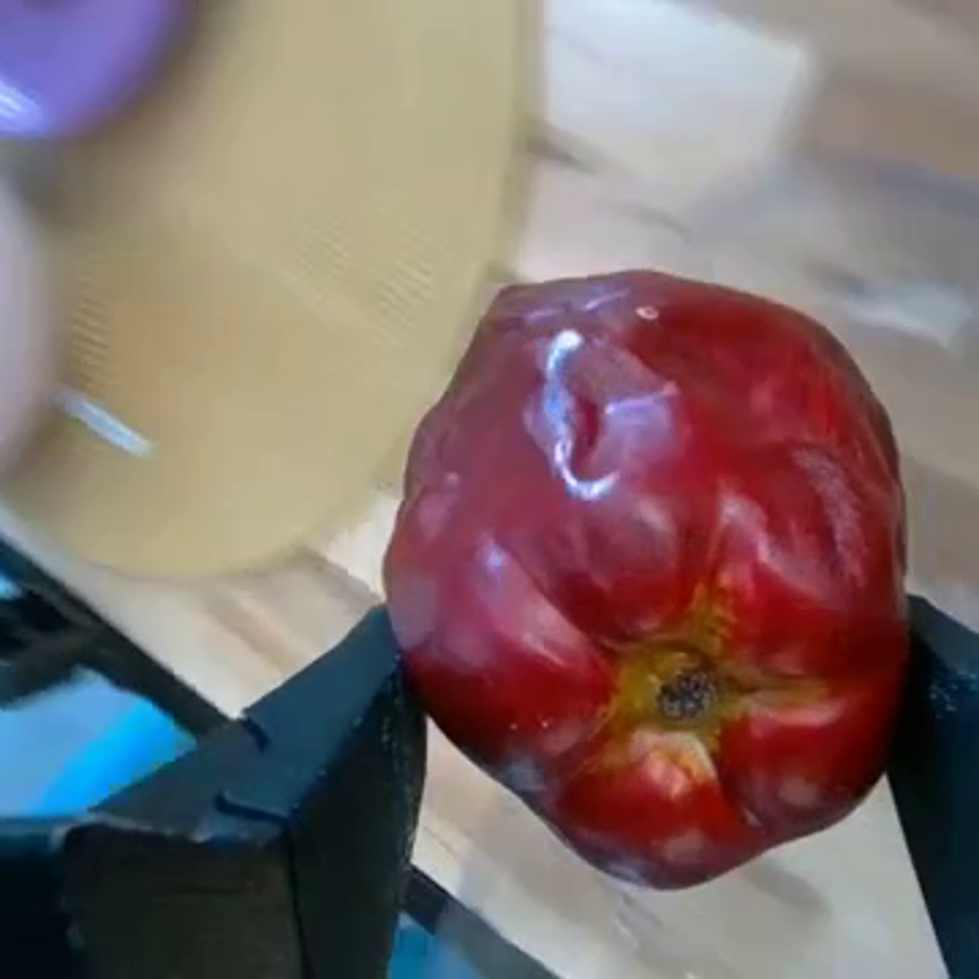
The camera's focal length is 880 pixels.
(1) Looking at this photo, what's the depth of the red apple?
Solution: roughly 7.7 cm
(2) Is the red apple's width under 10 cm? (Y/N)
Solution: Y
